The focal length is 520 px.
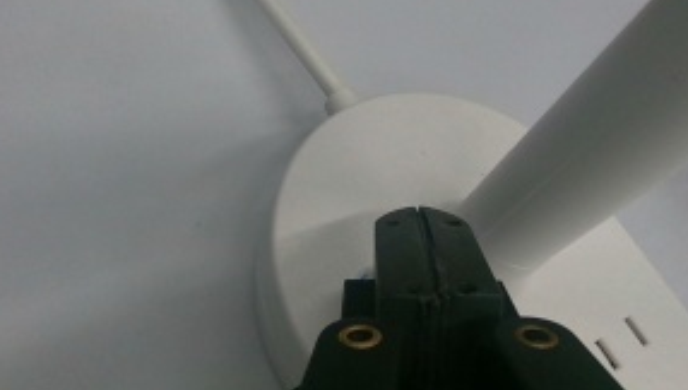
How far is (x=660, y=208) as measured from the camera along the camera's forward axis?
20.0 centimetres

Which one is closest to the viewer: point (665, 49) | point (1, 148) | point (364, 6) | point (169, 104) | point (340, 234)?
point (665, 49)

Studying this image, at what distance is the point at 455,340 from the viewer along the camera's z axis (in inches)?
2.91

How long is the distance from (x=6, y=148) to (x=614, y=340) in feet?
0.532

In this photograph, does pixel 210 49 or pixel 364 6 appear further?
pixel 364 6

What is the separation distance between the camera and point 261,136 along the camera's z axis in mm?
163

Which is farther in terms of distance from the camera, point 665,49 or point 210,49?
point 210,49

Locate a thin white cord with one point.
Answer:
(265,3)

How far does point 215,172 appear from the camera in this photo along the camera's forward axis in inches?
6.00

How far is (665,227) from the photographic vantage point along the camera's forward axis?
0.640 feet

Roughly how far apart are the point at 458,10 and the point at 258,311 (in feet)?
0.526

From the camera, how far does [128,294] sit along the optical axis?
0.423 feet

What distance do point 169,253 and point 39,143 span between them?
4.6cm

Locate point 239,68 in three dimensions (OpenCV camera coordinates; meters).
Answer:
(-0.034, -0.041, 0.174)

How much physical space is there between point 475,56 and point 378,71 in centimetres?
4.6

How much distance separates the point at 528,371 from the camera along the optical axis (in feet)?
0.203

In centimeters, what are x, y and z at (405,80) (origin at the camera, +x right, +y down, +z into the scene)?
(2.3, -4.2, 19.5)

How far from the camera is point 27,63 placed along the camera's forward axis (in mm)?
154
